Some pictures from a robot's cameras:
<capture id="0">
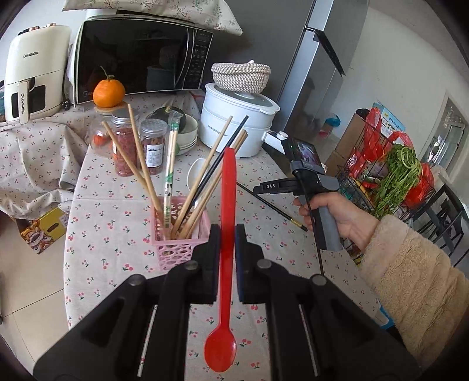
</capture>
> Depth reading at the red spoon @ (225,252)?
11 cm
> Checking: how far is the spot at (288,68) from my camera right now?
53 cm
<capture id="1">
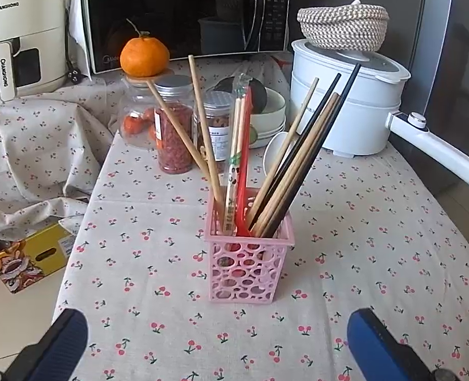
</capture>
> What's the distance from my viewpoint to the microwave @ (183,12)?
55 cm
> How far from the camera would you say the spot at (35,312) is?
58 cm
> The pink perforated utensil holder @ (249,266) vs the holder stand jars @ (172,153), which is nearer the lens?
the pink perforated utensil holder
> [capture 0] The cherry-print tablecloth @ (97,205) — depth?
29 cm
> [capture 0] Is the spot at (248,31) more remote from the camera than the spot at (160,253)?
yes
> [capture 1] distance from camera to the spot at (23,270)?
59 cm
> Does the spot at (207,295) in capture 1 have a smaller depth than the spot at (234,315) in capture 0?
no
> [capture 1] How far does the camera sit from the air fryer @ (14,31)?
43 cm
